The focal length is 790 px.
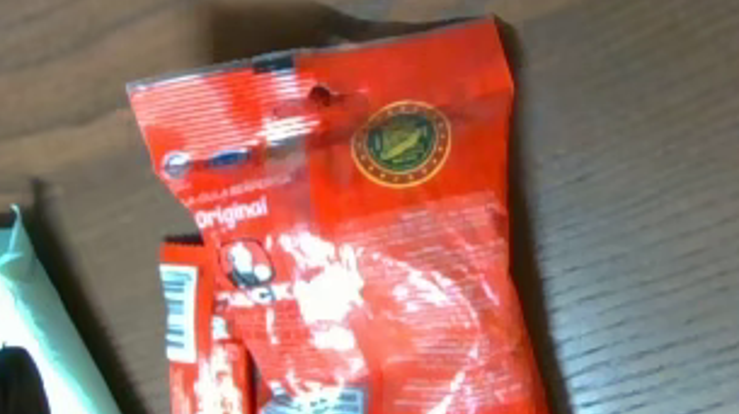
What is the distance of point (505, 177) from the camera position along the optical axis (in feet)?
0.742

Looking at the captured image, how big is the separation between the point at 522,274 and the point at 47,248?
177mm

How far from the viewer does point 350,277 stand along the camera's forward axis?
9.15 inches

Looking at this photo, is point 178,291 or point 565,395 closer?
point 565,395

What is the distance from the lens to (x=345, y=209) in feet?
0.747

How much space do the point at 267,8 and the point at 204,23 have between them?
24 mm

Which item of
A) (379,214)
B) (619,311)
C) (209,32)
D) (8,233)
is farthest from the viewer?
(8,233)

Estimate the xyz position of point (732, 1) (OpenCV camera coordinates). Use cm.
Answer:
(10.6, -6.0, 21.8)

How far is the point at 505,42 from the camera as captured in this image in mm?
240

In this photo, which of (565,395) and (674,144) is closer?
(674,144)

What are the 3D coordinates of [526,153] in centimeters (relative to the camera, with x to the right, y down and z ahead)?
(5.0, -1.7, 24.5)

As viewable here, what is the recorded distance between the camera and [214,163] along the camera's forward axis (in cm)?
24.0

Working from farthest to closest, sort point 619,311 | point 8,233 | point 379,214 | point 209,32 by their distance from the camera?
point 8,233, point 209,32, point 619,311, point 379,214

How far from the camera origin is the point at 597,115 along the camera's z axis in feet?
0.775

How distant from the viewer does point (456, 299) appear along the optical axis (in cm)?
22.6

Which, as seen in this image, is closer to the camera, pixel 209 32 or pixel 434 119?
pixel 434 119

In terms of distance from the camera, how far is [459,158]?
8.83 inches

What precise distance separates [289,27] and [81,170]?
97mm

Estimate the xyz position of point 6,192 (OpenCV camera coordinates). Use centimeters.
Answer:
(-13.7, -0.6, 30.6)

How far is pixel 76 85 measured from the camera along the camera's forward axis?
28.8 cm

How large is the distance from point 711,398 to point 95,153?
0.736ft

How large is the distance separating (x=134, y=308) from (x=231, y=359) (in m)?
0.046

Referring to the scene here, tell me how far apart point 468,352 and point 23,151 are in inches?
7.22
